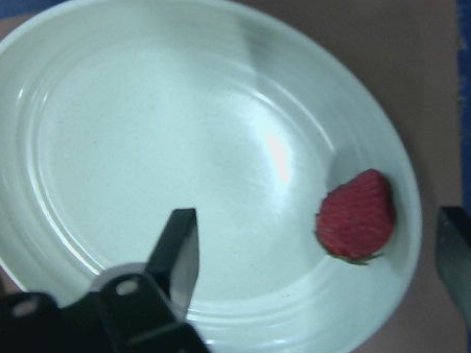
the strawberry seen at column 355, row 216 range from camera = 192 mm.
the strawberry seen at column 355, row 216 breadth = 34 mm.
